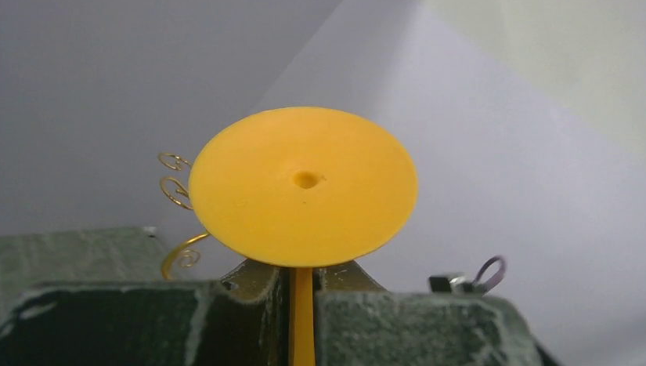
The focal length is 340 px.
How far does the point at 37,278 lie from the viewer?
563 mm

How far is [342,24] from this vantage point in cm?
83.2

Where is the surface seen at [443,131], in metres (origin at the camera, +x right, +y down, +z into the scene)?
(0.268, -0.115, 0.751)

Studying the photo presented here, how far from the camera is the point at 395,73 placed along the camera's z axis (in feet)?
2.590

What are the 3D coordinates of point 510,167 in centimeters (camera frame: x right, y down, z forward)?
(39.7, -3.3, 70.9)

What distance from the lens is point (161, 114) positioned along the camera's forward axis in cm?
67.2

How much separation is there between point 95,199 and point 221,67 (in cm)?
37.8

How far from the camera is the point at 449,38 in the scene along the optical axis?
764mm

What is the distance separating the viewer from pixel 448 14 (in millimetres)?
831

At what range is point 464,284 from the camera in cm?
36.6

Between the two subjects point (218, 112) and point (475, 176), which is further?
point (218, 112)

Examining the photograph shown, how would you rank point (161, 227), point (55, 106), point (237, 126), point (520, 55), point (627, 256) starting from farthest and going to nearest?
point (161, 227) > point (520, 55) > point (627, 256) > point (55, 106) > point (237, 126)

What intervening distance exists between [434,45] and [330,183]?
0.776 meters

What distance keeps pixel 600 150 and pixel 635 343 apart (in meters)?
0.372

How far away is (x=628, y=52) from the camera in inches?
28.69

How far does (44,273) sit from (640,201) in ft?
3.624

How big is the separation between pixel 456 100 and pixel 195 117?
58.0cm

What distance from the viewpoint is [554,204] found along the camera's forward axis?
2.234ft

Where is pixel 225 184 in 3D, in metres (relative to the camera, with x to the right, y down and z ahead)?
(-0.030, 0.000, 0.105)

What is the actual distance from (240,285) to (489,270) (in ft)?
2.436

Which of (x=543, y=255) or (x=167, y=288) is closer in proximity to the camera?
(x=167, y=288)

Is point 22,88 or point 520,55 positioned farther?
point 520,55

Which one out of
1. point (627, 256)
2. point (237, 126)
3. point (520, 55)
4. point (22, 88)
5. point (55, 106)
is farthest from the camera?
point (520, 55)
